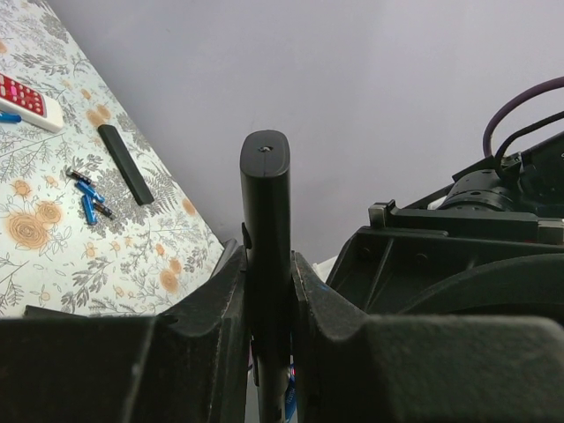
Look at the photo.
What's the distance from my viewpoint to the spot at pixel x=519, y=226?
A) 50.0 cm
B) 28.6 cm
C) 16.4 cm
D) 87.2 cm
C
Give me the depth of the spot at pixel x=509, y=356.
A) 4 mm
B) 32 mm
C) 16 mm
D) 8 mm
B
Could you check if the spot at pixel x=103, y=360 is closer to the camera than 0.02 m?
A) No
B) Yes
A
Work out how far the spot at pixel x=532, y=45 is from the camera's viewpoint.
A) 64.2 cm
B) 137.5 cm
A
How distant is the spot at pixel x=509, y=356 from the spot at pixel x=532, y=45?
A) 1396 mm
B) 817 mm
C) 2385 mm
B
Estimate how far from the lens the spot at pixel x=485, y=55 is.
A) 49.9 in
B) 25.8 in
B
